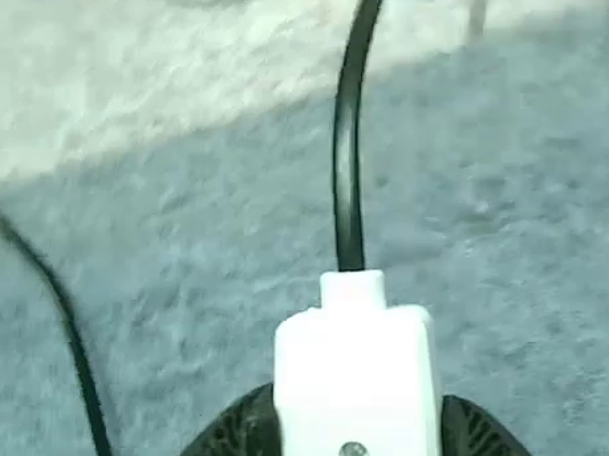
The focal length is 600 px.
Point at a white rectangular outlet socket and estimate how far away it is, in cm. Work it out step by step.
Location: (354, 378)
Edge pixels: (280, 425), (438, 425)
Apparent span = 438 - 280 = 158 px
Actual span: about 3.1 cm
Depth = focal length * actual span / apparent span = 600 * 3.1 / 158 = 11.8 cm
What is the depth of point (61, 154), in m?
0.223
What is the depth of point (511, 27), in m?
0.198
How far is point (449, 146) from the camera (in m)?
0.201
